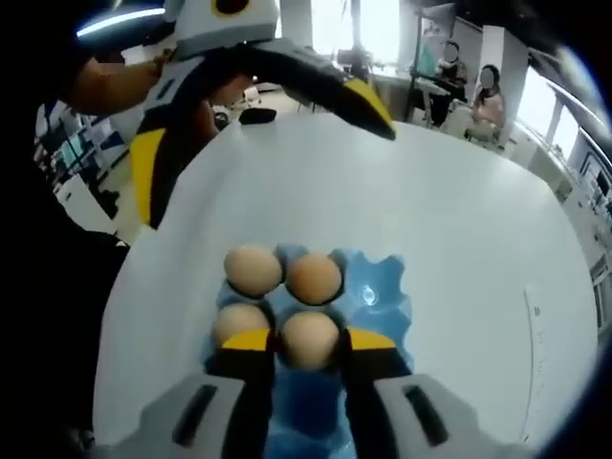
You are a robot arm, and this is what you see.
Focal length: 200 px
How far do you reckon the round white table at pixel (459, 229) is from the spot at (361, 180)?
A: 33.0 cm B: 15.2 cm C: 71.6 cm
B
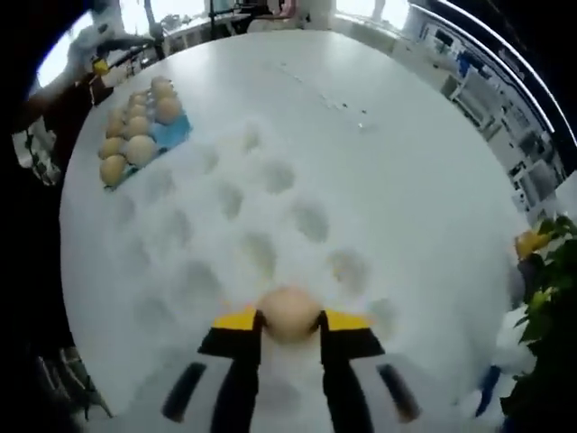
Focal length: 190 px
How far do you reckon the pale tan egg at pixel (289, 313) is from the blue egg tray at pixel (174, 133)?
A: 22.8 cm B: 45.6 cm
A
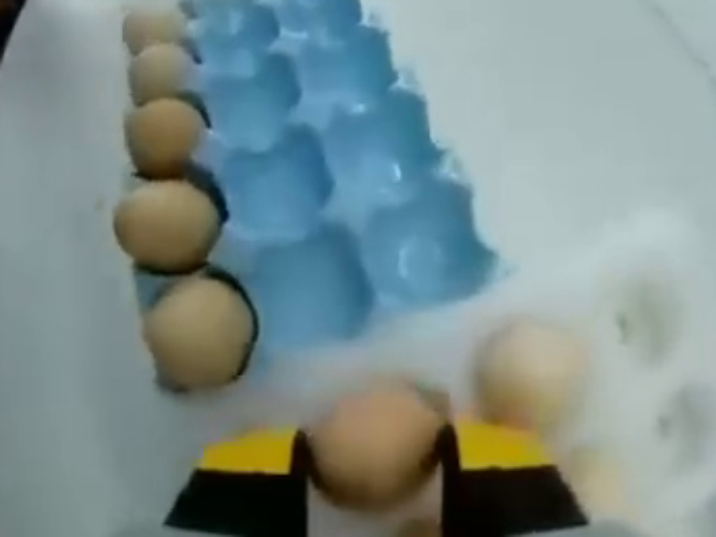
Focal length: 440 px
How far do you reckon the egg at pixel (374, 442) is from the spot at (403, 129)?
A: 47.0 cm B: 20.4 cm C: 13.4 cm D: 31.0 cm
C
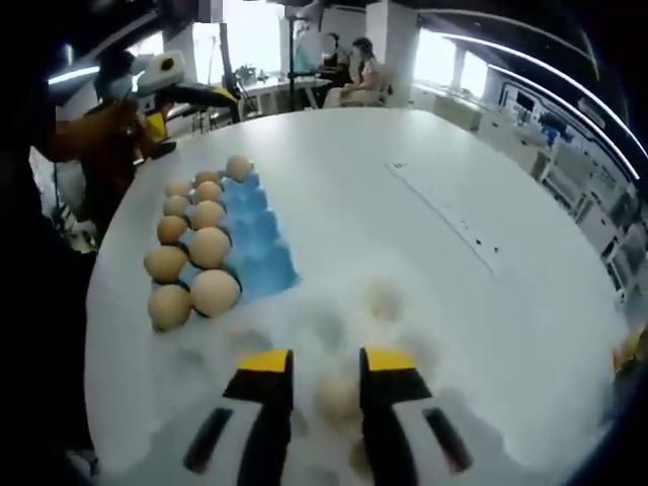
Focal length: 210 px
How far do you reckon the egg at pixel (337, 395) is from the spot at (258, 281)?
A: 10.6 cm B: 6.1 cm
A
